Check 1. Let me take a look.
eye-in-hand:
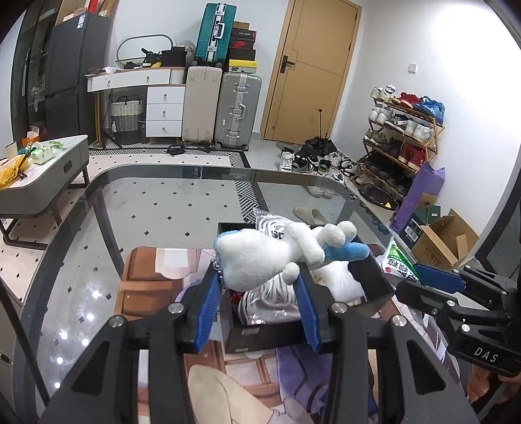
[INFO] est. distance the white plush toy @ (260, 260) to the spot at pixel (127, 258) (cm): 21.5
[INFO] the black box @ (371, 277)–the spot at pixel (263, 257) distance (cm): 17.3
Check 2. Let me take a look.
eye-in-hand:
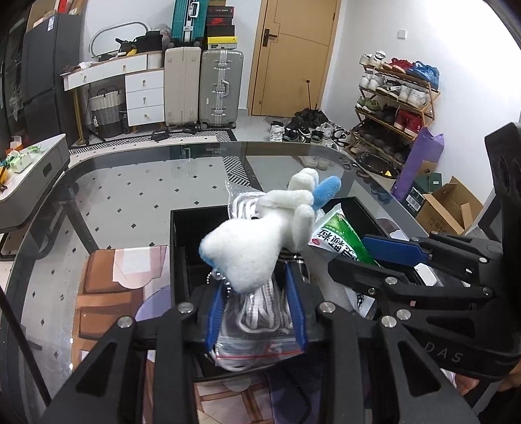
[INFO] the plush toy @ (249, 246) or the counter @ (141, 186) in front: plush toy
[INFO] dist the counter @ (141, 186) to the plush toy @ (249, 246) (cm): 30.3
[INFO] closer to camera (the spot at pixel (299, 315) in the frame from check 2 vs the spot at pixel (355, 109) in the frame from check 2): spot at pixel (299, 315) in the frame from check 2
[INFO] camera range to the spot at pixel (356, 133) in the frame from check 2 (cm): 157.8
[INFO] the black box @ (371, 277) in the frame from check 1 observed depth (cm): 21.2
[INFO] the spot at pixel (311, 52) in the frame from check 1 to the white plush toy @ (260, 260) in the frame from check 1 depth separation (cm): 168.6
